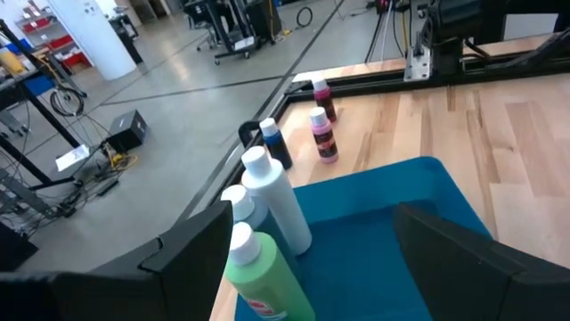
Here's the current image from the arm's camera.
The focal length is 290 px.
the on-screen vertical direction for getting the tray at pixel (359, 286) to the white bottle at pixel (265, 182) is up
For the white bottle at pixel (265, 182) to get to the tray at pixel (359, 286), it must be dragged across the image to the right.
Seen from the camera, the offset of the tray at pixel (359, 286) from the green bottle at pixel (258, 272) is 10.6 cm to the right, 5.7 cm down and 10.5 cm forward.
Measured along the camera's axes, the move that sends the tray at pixel (359, 286) to where the pink bottle at pixel (321, 127) is comes to 2.6 cm to the left, 20.2 cm up and 14.7 cm forward.
Pushing the pink bottle at pixel (321, 127) to the white bottle at pixel (265, 182) moves it, in depth from the camera, closer
